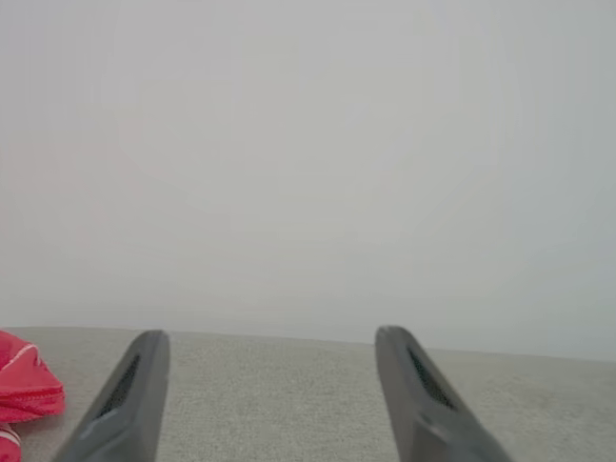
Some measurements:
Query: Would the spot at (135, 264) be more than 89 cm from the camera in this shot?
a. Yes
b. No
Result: b
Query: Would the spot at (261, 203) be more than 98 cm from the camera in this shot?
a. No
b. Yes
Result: a
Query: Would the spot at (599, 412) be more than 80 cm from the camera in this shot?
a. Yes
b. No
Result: b
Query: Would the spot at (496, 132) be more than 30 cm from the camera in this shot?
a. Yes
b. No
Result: a
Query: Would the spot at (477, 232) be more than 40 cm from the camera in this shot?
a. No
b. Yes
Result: b
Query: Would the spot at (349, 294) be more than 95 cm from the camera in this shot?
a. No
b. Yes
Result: a
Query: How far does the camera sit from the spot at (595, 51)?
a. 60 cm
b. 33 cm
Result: a
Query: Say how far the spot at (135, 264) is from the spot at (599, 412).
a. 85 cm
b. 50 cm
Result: b
